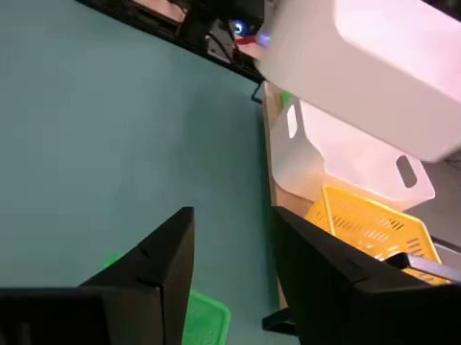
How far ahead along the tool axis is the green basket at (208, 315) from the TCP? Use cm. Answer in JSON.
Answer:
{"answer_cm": 10.9}
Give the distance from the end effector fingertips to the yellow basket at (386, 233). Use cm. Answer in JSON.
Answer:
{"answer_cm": 36.7}
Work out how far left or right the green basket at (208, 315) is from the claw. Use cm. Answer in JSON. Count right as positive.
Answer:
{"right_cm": -1.2}
